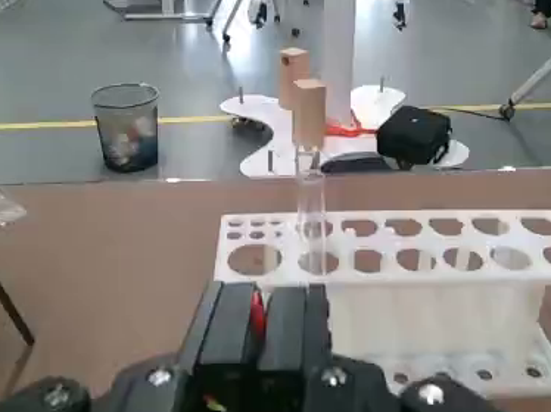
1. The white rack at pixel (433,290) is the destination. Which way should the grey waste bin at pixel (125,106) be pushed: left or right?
Right
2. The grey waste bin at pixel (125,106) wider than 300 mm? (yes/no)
No
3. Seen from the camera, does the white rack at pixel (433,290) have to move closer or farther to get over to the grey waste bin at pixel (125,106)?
Farther
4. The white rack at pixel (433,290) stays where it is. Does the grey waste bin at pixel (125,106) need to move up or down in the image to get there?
Down
